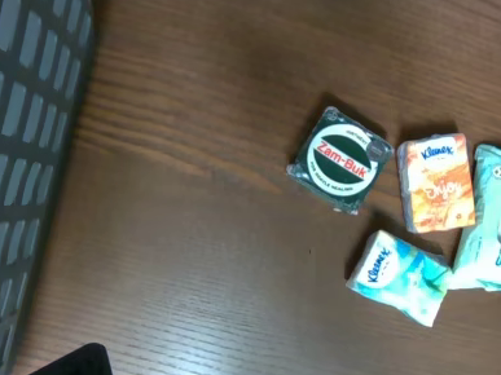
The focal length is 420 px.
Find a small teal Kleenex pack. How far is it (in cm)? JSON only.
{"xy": [400, 274], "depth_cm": 32.2}
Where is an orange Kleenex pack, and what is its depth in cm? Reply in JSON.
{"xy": [434, 168], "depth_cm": 32.8}
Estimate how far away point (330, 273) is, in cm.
34.9
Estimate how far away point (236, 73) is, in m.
0.336
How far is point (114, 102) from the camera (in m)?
0.324
